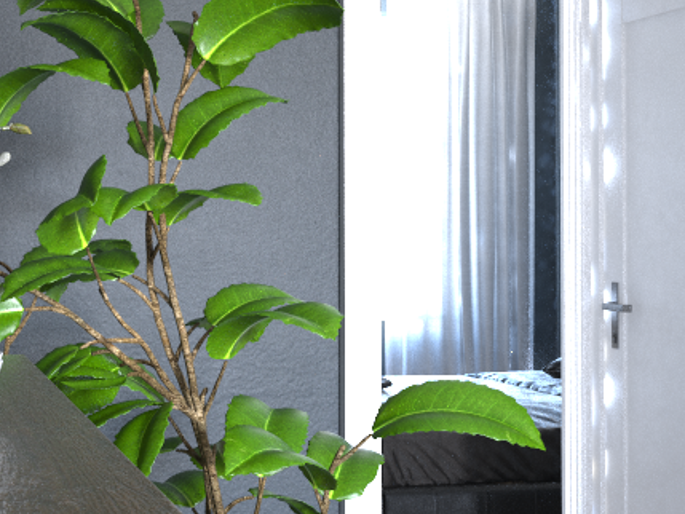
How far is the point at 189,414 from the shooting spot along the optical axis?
2304mm

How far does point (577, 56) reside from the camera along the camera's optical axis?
4703mm

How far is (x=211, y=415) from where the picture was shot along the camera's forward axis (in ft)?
11.2

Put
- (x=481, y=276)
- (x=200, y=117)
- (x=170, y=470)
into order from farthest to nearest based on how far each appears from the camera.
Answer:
(x=481, y=276)
(x=170, y=470)
(x=200, y=117)

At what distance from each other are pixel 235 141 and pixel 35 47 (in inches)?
20.9

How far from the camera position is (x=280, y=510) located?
3478 millimetres

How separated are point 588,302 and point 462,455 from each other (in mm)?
1135

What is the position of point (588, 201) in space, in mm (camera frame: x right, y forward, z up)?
(792, 4711, 181)

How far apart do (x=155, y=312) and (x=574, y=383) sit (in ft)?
8.68

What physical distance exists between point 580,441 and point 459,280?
383cm

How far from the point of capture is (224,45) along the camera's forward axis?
7.39ft

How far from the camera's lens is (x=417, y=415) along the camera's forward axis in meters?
2.23

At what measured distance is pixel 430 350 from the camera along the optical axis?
844cm

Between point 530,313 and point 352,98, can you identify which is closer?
point 352,98

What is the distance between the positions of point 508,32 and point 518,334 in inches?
71.2

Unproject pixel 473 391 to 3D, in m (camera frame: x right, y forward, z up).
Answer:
(0.20, 2.27, -0.21)

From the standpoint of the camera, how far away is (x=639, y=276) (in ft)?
14.7

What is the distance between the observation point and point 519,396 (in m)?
6.30

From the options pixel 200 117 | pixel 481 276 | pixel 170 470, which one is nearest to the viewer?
pixel 200 117

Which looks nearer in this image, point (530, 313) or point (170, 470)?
point (170, 470)

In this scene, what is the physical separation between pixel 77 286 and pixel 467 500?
8.50ft

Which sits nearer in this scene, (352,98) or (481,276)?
(352,98)

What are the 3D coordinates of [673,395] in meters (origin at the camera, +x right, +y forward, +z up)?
(0.96, 4.31, -0.40)
